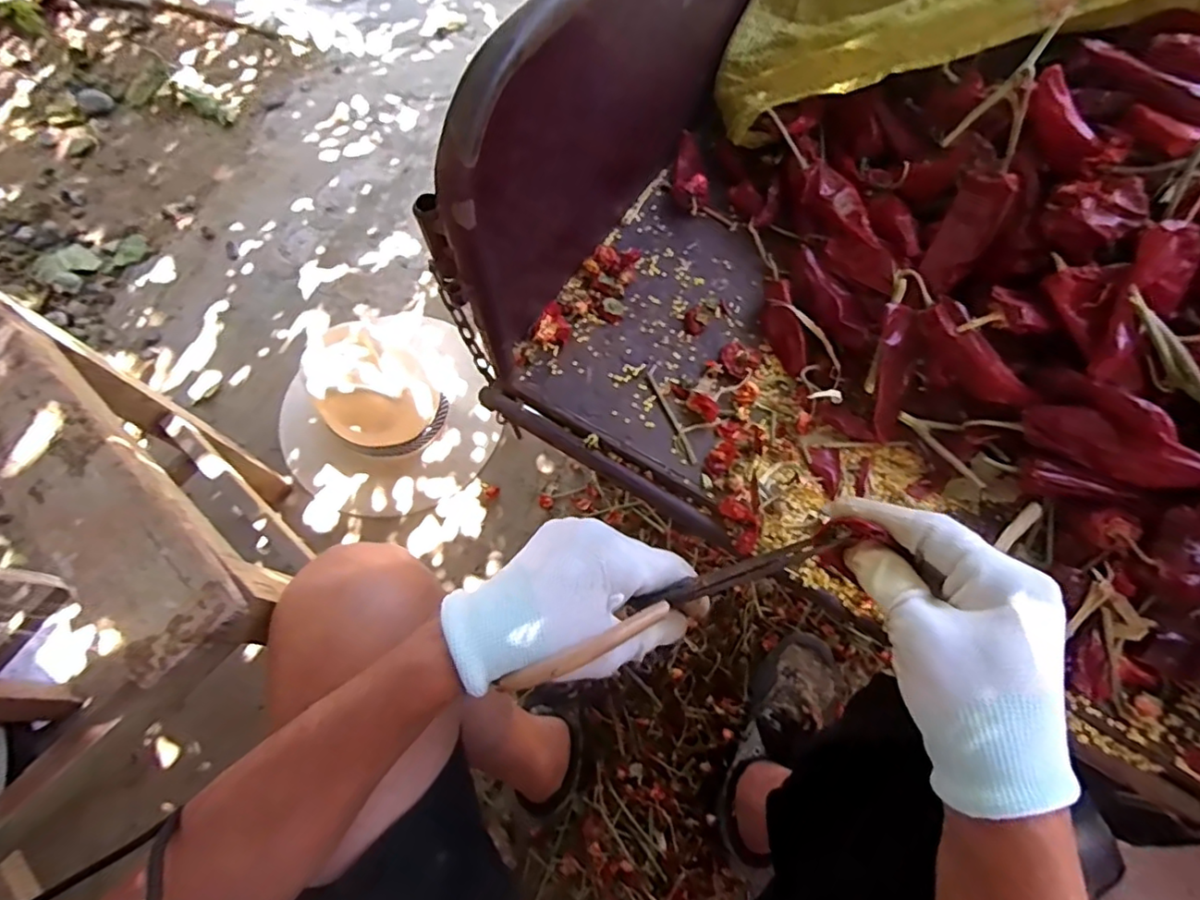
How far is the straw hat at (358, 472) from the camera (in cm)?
84.0
